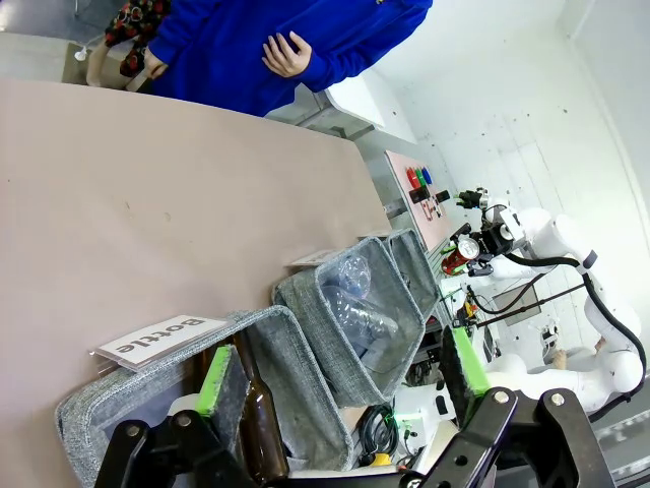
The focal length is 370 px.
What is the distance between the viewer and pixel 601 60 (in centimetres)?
218.0

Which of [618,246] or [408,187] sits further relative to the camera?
[618,246]

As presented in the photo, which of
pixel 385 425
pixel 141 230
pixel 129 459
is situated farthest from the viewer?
pixel 385 425

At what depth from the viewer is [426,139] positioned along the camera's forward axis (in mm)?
3252

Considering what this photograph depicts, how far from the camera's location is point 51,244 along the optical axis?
0.276 meters

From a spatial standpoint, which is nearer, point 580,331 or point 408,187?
point 408,187

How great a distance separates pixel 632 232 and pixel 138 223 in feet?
11.656

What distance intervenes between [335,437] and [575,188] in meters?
3.197

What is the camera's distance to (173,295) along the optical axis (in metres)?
0.387

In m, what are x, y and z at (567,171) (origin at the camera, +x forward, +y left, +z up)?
(2.676, -2.106, 0.679)

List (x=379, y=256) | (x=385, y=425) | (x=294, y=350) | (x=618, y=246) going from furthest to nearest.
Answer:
(x=618, y=246)
(x=385, y=425)
(x=379, y=256)
(x=294, y=350)

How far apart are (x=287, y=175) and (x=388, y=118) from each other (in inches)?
64.26

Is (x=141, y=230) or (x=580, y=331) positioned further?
(x=580, y=331)

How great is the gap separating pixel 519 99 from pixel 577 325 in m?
2.060

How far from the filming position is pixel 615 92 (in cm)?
219.3

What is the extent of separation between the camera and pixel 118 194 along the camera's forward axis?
364mm

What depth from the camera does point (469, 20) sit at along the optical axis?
7.670 feet

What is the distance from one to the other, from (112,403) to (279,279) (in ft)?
1.094

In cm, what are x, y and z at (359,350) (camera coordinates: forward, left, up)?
(68.5, -6.5, -19.2)

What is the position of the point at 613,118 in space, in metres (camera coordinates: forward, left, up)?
(2.369, -2.534, 1.148)

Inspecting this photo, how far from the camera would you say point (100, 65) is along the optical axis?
126.0cm

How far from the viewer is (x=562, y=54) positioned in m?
2.510

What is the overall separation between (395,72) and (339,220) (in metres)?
2.642
